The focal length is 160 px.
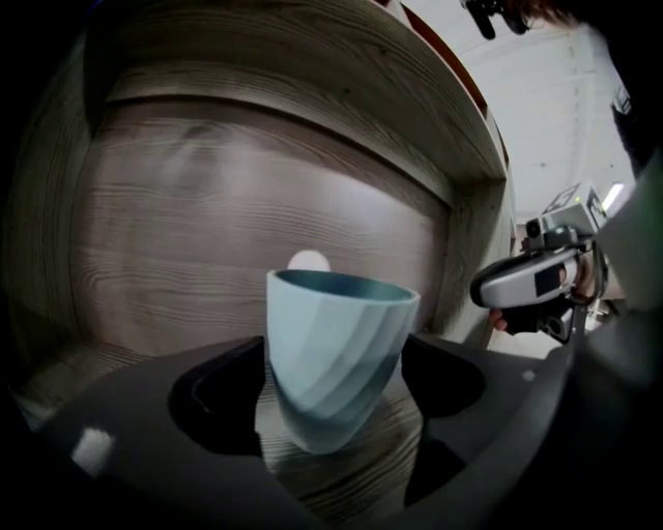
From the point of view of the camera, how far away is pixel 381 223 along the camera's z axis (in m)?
0.20

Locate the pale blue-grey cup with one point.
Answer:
(338, 362)

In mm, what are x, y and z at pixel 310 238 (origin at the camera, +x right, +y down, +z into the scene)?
(-25, -28, 162)

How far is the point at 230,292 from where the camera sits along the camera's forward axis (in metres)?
0.13

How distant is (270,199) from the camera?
138 mm

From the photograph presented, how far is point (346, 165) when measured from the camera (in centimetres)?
16.9

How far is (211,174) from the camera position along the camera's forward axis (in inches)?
4.28

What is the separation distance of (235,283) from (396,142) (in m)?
0.27

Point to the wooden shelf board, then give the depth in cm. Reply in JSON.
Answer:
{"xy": [207, 259], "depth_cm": 11.8}

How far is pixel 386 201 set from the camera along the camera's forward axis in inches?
8.07

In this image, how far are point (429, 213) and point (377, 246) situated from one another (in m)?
0.15

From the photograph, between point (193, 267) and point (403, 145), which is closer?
point (193, 267)

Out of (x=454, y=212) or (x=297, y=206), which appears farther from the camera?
(x=454, y=212)

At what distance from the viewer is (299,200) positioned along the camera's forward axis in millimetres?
151

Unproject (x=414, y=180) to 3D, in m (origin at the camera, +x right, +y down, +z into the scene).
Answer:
(0.133, -0.139, 0.222)

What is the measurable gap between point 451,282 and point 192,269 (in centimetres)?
41.9

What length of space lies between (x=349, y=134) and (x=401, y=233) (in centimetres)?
15.5

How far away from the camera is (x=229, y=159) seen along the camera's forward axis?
0.372ft

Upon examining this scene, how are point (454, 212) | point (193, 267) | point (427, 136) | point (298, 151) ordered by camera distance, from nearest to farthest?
point (193, 267)
point (298, 151)
point (427, 136)
point (454, 212)
